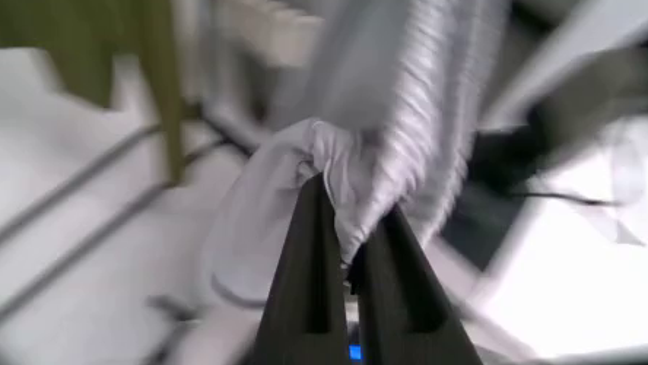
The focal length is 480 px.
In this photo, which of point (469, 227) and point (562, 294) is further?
point (562, 294)

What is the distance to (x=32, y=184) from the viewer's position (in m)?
1.069

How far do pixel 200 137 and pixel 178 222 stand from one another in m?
0.247

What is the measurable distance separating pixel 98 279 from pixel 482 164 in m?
0.812

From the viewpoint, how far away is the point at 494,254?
697mm

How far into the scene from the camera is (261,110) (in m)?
1.213

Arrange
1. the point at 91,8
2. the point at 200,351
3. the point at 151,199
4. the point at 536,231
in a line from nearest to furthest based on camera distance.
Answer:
the point at 91,8 → the point at 200,351 → the point at 536,231 → the point at 151,199

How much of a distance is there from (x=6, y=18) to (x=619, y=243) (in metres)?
1.078

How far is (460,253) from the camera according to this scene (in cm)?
67.2

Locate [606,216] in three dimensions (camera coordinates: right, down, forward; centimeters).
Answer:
(55.3, 6.8, 95.6)

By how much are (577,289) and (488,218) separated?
0.275 meters

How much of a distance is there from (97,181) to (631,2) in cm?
113.0

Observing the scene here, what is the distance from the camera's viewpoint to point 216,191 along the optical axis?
45.96 inches

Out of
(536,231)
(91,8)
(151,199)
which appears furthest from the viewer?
(151,199)

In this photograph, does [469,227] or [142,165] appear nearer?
[469,227]

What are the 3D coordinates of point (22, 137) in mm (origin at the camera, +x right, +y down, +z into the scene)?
(-735, -109, 1119)

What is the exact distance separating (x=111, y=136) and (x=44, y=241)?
305mm

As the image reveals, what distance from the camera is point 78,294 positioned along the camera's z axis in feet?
3.203

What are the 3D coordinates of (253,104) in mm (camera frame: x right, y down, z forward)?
(-181, -198, 1210)

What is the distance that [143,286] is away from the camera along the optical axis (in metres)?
1.016

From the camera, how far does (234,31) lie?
96.8 cm

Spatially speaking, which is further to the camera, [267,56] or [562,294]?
[267,56]

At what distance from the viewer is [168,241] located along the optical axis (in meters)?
1.077
